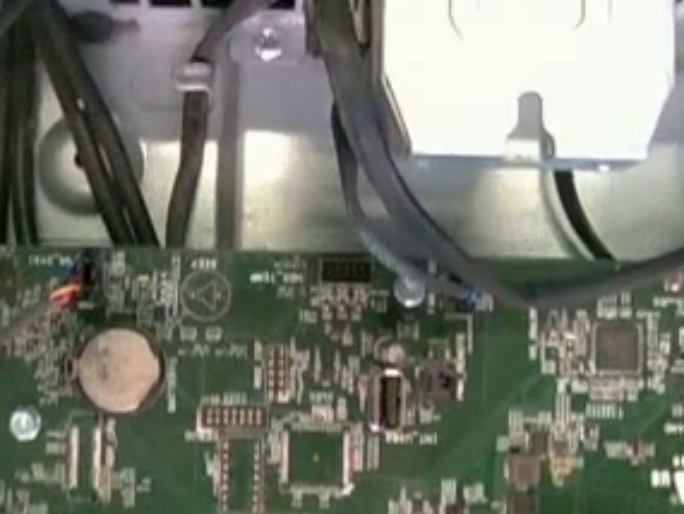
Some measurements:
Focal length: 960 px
Q1. Checking: how far is point x=114, y=337 from my camera right now? Reply in plain English.
A1. 8.9 inches, roughly.

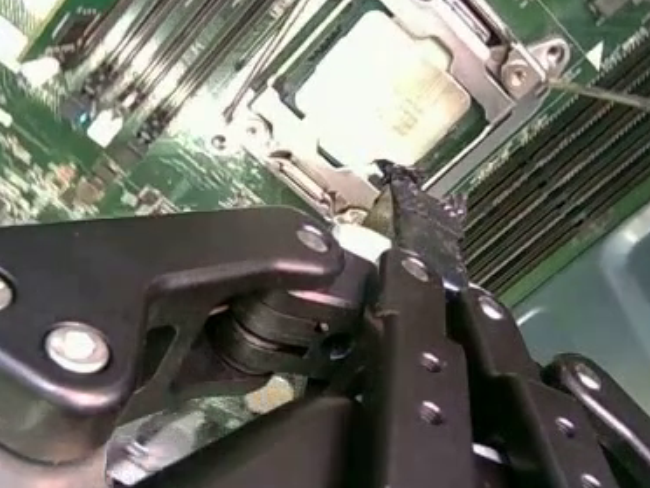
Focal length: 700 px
Q2. Checking: how far is point x=96, y=341 from my camera right now? Reply in plain English.
A2. 2.9 inches, roughly.

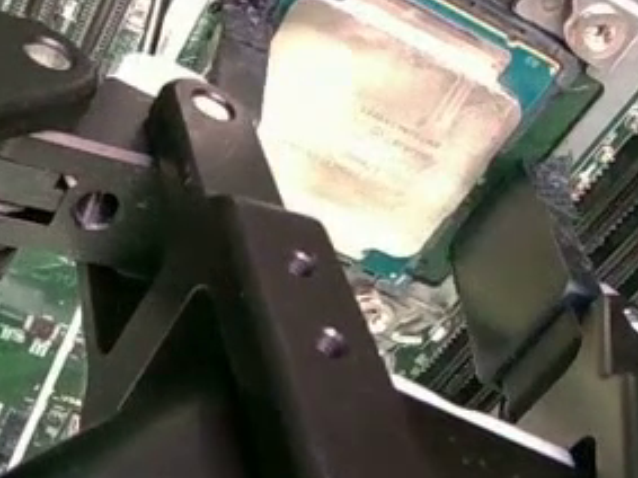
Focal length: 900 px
Q3. Checking: how far is point x=291, y=52 from my camera right now? Reply in plain English.
A3. 5.6 inches, roughly.

